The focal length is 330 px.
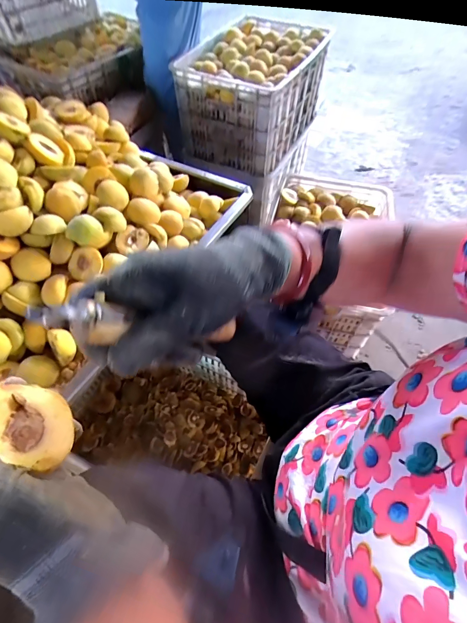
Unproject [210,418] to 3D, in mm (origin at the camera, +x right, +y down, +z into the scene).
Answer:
(-57, 270, 837)

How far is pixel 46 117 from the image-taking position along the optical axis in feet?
2.33

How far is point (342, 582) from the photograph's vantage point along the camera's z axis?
0.827 ft

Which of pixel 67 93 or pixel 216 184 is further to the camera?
pixel 67 93

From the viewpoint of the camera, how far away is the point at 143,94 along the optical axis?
3.606ft

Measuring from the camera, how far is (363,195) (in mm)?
1189

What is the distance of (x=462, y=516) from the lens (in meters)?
0.21

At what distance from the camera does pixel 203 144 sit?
1148 mm

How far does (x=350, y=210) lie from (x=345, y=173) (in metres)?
0.93

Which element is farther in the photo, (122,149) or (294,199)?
(294,199)

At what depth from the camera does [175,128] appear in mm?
1175

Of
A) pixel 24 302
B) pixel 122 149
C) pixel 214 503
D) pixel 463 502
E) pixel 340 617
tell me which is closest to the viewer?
pixel 463 502

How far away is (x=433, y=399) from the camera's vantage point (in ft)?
0.87

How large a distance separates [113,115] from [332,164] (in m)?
1.46

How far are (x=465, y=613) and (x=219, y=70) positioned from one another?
1.22 metres

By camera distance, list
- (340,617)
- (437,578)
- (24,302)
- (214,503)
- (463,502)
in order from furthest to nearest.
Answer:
(24,302) → (214,503) → (340,617) → (463,502) → (437,578)

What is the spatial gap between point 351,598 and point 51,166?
0.73 meters

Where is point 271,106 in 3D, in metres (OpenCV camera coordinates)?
(0.110, -0.598, 0.968)

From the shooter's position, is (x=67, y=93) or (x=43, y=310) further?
(x=67, y=93)

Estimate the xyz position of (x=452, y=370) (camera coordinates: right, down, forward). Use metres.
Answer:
(0.174, 0.047, 0.263)

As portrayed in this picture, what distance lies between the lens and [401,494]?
0.26 meters

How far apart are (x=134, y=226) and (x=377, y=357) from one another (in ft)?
2.80

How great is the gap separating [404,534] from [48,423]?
254 millimetres
